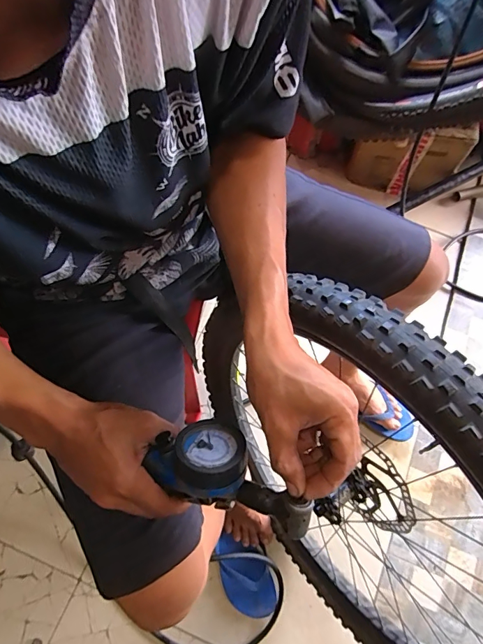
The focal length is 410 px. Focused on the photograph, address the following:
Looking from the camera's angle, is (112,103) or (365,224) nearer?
(112,103)

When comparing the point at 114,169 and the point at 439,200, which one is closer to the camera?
the point at 114,169

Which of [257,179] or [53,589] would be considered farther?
[53,589]

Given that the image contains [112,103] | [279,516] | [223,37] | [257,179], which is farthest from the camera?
[257,179]

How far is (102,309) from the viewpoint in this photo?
48.1 cm

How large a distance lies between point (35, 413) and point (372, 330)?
12.57 inches

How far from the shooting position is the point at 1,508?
0.887 metres

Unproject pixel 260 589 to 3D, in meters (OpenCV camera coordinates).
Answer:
(0.041, 0.565, 0.859)

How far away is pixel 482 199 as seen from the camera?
1.282 m

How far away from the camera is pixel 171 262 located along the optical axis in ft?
1.546

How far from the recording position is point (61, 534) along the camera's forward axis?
2.897 feet

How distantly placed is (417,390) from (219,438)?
17.9 centimetres

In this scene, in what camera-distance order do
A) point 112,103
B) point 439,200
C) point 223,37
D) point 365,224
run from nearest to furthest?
point 112,103 < point 223,37 < point 365,224 < point 439,200

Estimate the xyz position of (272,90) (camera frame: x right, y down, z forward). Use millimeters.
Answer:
(26, -197, 346)

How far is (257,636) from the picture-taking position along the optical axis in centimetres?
84.0

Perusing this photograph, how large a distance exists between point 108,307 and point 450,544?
952mm

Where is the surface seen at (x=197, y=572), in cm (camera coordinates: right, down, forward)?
(-4.8, 27.1, 44.0)

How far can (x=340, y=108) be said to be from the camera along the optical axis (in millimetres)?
1025

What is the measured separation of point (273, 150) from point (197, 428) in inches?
10.49

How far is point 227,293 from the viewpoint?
64.4 cm

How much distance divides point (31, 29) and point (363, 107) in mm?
969

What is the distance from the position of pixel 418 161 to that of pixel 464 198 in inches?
9.67

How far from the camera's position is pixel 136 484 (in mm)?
352
